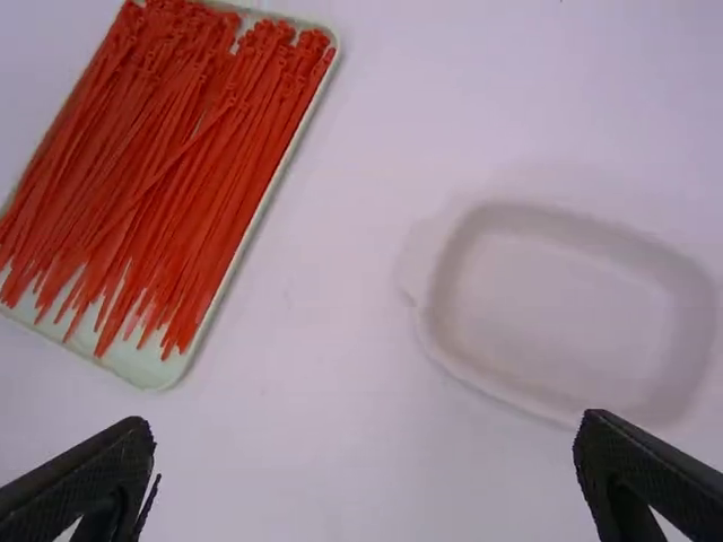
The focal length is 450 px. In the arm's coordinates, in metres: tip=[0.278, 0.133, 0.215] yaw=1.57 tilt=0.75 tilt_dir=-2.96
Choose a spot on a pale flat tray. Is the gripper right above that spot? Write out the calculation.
Pale flat tray: at (148, 366)
Spot straight below the gripper: (425, 415)
Offset right in the picture ≈ -0.232 m
Offset up in the picture ≈ 0.041 m
Picture right, in the arm's axes = (cos(yaw), sin(yaw)) = (cos(1.57), sin(1.57)) = (0.001, 1.000)
Picture up, in the arm's axes = (-sin(yaw), cos(yaw)) = (-1.000, 0.001)
Move = offset right × picture right + offset up × picture up = -0.232 × (0.001, 1.000) + 0.041 × (-1.000, 0.001) = (-0.041, -0.232) m
New position = tip + move = (0.278, 0.133) + (-0.041, -0.232) = (0.237, -0.099) m
Length of the move = √((-0.041)² + (-0.232)²) = 0.236 m
Lined up (within 0.02 m)? 0.236 ≥ 0.02, so no
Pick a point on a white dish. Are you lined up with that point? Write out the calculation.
White dish: at (565, 311)
Spot straight below the gripper: (425, 415)
Offset right in the picture ≈ 0.108 m
Offset up in the picture ≈ 0.074 m
Picture right, in the arm's axes = (cos(yaw), sin(yaw)) = (cos(1.57), sin(1.57)) = (0.001, 1.000)
Picture up, in the arm's axes = (-sin(yaw), cos(yaw)) = (-1.000, 0.001)
Move = offset right × picture right + offset up × picture up = 0.108 × (0.001, 1.000) + 0.074 × (-1.000, 0.001) = (-0.074, 0.108) m
New position = tip + move = (0.278, 0.133) + (-0.074, 0.108) = (0.204, 0.241) m
Length of the move = √((-0.074)² + 0.108²) = 0.131 m
Lined up (within 0.02 m)? 0.131 ≥ 0.02, so no
